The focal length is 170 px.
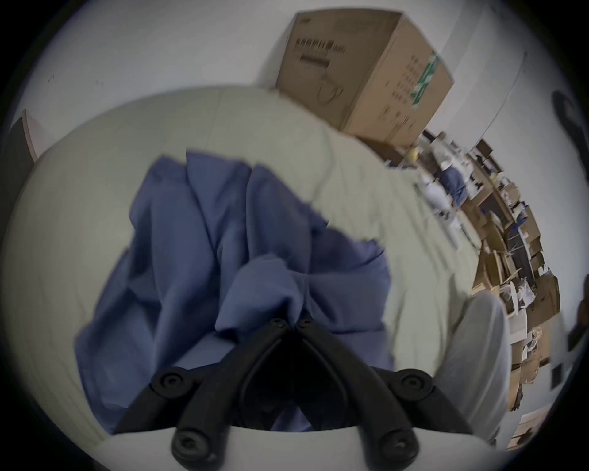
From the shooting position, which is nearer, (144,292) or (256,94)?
(144,292)

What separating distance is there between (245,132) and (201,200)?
0.796ft

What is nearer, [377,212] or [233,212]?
[233,212]

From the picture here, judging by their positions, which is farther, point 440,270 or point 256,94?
point 256,94

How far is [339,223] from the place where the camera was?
9.74 inches

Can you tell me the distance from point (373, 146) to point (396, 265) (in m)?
0.461

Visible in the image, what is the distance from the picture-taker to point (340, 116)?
46.7cm

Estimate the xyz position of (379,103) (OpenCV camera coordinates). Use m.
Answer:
(0.274, -0.429, 0.414)

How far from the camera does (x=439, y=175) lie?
0.596 metres

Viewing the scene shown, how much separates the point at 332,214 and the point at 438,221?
0.359 m

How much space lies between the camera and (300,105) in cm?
57.3

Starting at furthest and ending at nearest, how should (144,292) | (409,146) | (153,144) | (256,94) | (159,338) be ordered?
(409,146)
(256,94)
(153,144)
(144,292)
(159,338)

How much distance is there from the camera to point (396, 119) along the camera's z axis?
49.9 cm

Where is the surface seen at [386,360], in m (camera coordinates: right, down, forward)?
(0.104, 0.141, 0.148)

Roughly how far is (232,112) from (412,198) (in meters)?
0.533

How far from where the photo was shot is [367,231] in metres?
0.257

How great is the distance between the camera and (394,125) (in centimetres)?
52.6

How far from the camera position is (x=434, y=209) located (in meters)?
0.401

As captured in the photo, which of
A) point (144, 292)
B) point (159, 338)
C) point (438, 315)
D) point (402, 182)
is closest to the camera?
point (159, 338)

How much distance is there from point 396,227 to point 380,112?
447 mm

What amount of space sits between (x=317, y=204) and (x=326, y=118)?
45.5cm

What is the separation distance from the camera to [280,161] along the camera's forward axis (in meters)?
0.294

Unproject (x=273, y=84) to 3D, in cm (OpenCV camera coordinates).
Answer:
(-11.6, -83.1, 71.6)
